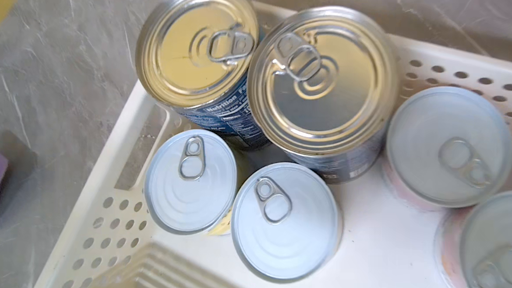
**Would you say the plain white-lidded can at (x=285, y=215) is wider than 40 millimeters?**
Yes

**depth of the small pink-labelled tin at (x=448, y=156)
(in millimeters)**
190 millimeters

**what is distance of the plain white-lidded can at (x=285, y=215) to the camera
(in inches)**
8.0 inches

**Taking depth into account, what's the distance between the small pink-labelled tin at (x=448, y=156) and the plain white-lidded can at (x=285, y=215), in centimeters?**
11.2 centimeters

